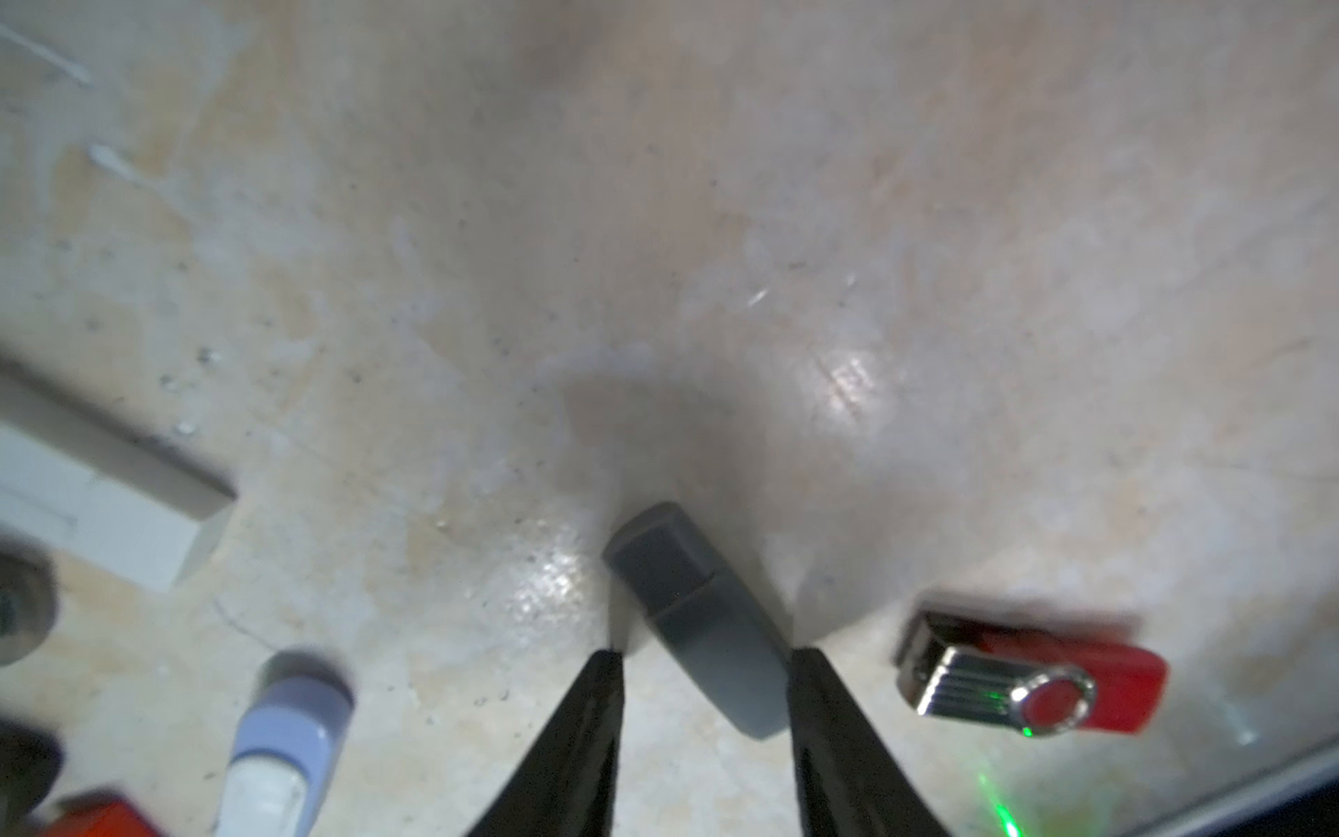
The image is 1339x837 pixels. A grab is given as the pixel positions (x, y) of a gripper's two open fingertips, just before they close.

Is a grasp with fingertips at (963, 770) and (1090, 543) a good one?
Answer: Yes

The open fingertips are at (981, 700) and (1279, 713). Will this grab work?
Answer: No

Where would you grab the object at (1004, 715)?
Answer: [[988, 738], [1062, 588]]

